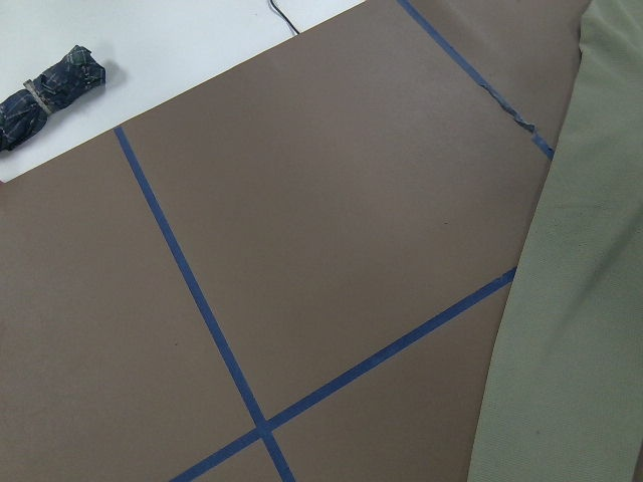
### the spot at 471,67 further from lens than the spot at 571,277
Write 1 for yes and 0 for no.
1

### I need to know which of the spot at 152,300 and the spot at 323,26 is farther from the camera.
The spot at 323,26.

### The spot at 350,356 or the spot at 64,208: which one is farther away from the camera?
The spot at 64,208.

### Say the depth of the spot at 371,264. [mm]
477 mm.

